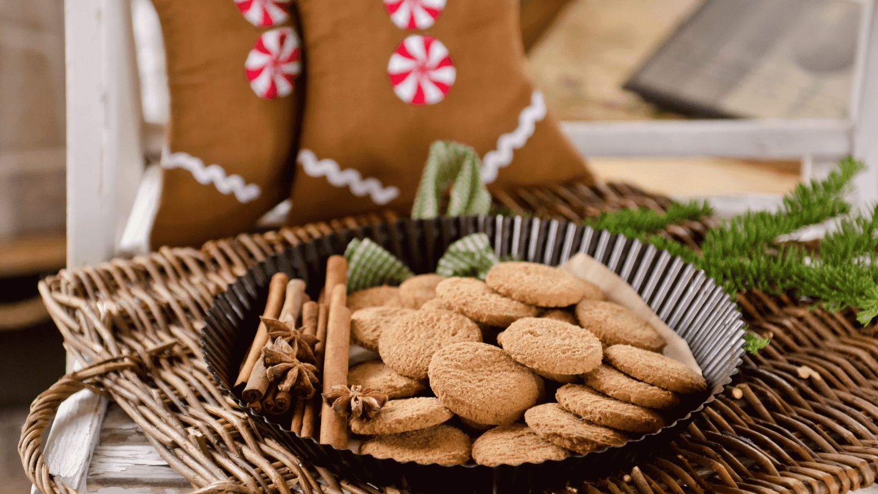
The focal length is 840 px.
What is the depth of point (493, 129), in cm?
58.8
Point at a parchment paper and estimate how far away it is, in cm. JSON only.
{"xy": [630, 303], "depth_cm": 44.7}
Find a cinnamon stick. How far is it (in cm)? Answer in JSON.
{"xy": [336, 368], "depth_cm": 38.1}
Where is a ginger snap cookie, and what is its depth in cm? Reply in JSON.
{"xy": [422, 445], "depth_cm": 34.4}
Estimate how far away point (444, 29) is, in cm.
56.1
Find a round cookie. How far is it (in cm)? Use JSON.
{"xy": [482, 383], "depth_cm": 35.6}
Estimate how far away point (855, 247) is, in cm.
46.2
